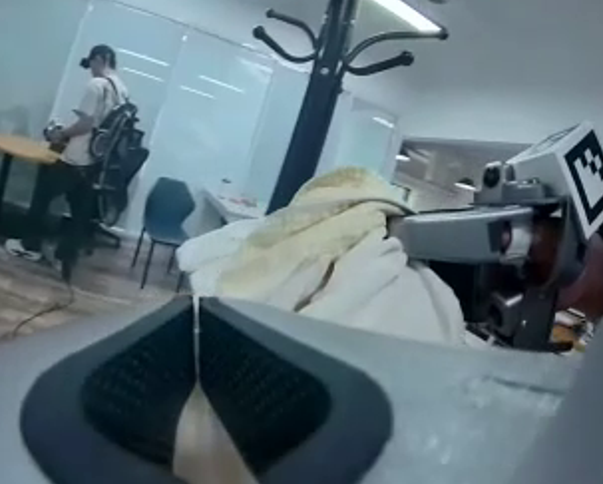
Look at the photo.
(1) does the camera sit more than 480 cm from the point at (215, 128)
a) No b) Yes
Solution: a
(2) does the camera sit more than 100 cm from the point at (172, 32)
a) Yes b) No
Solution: a
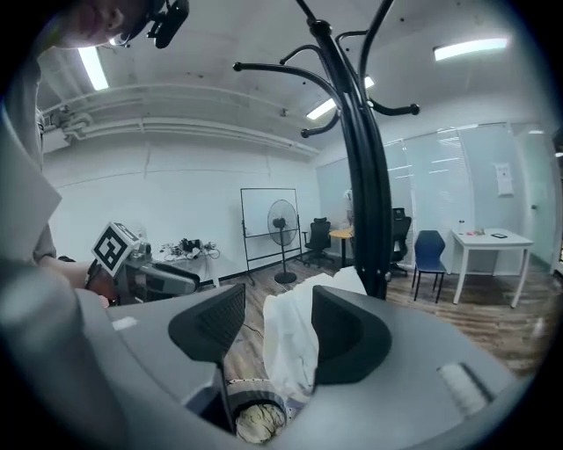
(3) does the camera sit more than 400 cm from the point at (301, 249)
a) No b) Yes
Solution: a
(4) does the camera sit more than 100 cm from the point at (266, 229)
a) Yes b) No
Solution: a
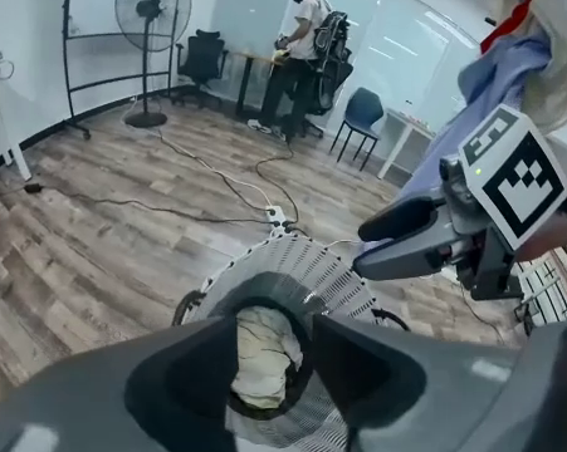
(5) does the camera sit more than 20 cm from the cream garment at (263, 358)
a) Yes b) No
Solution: a
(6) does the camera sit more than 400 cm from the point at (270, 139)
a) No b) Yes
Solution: a
